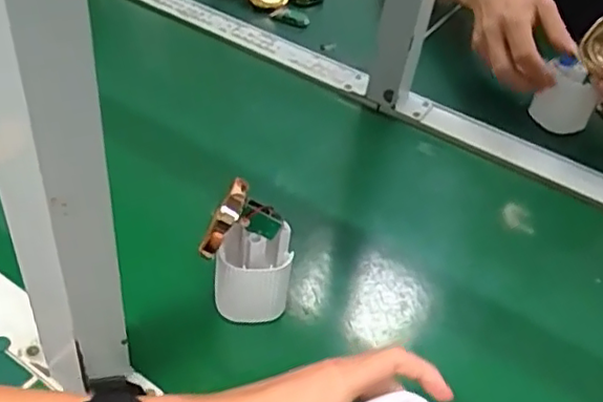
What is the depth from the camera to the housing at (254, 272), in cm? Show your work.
Edge pixels: (241, 220), (241, 324)
Physical span across the view ≈ 7.6 cm
Apparent span = 324 − 220 = 104 px
Focal length ≈ 640 px
Depth = focal length × physical span ÷ apparent span = 640 × 7.6 ÷ 104 = 46.8 cm
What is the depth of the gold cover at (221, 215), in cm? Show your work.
Edge pixels: (247, 183), (202, 256)
Physical span across the view ≈ 5.5 cm
Apparent span = √((247 − 202)² + (256 − 183)²) = 86 px
Depth = focal length × physical span ÷ apparent span = 640 × 5.5 ÷ 86 = 40.9 cm
